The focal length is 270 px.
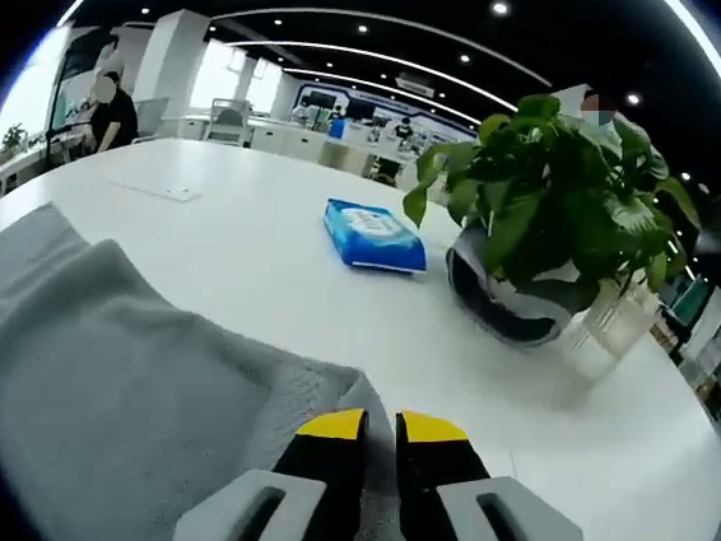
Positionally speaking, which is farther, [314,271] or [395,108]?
[395,108]

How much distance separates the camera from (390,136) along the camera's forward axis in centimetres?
287.0

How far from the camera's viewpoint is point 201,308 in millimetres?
189

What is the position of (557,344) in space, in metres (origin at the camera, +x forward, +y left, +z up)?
(0.296, -0.278, -0.102)

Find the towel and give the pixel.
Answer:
[98, 367]

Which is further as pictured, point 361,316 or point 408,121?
point 408,121

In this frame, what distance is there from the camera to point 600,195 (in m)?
0.15

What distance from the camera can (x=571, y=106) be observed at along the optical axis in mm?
2071

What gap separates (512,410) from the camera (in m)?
0.18

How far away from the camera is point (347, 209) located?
1.348 ft

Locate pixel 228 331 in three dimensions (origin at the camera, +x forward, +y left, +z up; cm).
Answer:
(16.8, 9.2, -4.1)

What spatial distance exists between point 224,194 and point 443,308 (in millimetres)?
400

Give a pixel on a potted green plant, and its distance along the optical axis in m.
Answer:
(538, 233), 0.190 m

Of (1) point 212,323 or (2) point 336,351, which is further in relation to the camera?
(2) point 336,351

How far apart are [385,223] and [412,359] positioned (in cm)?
21.9

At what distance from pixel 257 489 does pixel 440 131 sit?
6455mm

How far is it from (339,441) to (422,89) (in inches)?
259.61

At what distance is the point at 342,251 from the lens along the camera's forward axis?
1.053ft

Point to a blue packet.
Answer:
(372, 237)

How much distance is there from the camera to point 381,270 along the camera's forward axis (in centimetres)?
33.2
